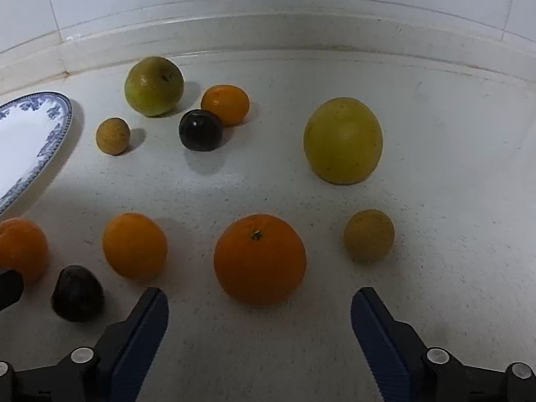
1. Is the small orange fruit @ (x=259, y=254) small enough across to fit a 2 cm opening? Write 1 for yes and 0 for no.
0
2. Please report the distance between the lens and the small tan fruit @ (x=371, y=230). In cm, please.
14.5 cm
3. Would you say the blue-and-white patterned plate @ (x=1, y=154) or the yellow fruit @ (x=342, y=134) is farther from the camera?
the blue-and-white patterned plate
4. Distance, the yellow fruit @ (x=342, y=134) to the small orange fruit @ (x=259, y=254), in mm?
82 mm
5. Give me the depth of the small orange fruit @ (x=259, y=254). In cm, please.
12.7 cm
